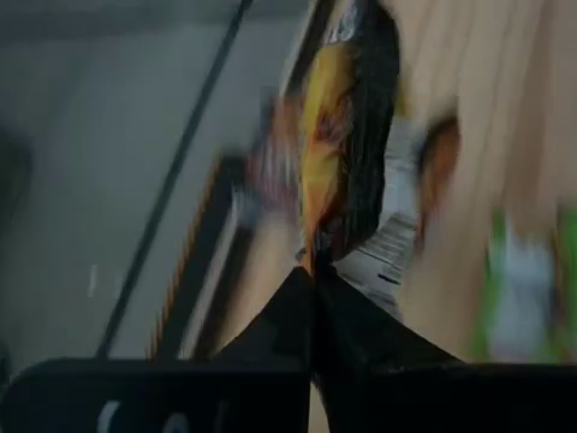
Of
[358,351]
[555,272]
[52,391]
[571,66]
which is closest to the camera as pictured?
[52,391]

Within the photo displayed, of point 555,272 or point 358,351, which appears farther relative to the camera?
point 555,272

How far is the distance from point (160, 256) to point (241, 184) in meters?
1.222

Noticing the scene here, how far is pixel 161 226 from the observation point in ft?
5.318

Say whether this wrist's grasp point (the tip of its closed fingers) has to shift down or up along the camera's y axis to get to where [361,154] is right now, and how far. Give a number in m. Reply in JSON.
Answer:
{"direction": "up", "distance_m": 0.037}

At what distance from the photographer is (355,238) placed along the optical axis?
0.353 ft

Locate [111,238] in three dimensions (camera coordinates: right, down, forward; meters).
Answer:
(-0.801, 0.100, 1.738)

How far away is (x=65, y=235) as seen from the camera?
1.861 m

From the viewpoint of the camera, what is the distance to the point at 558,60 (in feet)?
1.283

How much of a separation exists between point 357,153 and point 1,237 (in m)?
2.497

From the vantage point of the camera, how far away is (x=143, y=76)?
6.613 ft

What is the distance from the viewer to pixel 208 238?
0.480 meters

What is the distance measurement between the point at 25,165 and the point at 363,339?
260.7 cm

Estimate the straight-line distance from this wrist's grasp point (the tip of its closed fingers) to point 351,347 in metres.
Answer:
0.042

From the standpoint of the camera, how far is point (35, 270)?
6.125ft

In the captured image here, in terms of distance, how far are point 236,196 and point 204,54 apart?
163.2 cm

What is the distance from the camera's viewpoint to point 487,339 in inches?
9.72

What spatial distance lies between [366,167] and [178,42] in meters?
2.157

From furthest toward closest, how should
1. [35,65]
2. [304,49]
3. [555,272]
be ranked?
[35,65], [304,49], [555,272]

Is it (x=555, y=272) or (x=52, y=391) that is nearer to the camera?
(x=52, y=391)

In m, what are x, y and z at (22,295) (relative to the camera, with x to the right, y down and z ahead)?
(-1.295, 0.383, 1.849)

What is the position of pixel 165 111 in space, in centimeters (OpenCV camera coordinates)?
(-59.1, -50.3, 185.6)

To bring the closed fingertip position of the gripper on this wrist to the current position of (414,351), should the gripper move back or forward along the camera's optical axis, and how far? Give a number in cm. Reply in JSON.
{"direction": "back", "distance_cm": 4.8}

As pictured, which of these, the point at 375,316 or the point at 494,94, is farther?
the point at 494,94

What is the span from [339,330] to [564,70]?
17.32 inches

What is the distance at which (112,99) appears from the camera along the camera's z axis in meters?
2.059

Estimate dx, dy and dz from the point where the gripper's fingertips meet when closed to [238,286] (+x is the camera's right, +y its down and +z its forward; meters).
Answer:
(-0.067, 0.062, 0.343)
